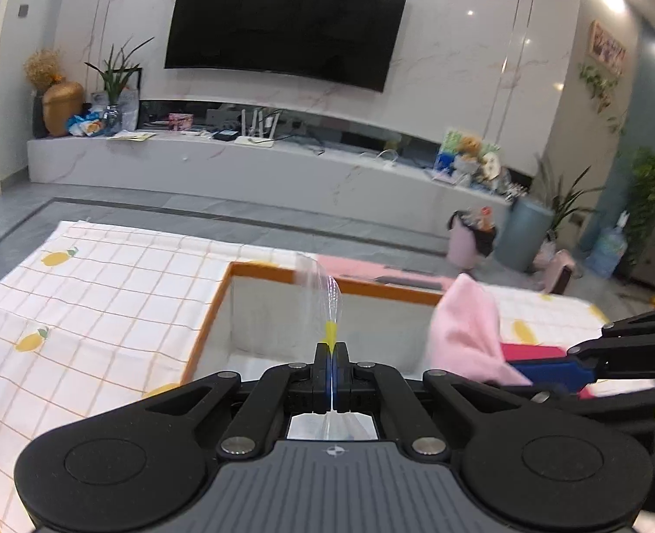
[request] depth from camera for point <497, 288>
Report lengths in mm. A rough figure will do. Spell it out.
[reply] Five hundred thirty-six millimetres
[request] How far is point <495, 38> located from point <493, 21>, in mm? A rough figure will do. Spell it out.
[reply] One hundred nine millimetres
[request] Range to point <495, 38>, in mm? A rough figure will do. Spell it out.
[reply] One thousand three hundred twenty millimetres
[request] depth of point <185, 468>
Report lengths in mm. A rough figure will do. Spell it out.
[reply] Forty-eight millimetres
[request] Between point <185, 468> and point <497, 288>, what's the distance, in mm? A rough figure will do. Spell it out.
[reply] Five hundred ninety-two millimetres
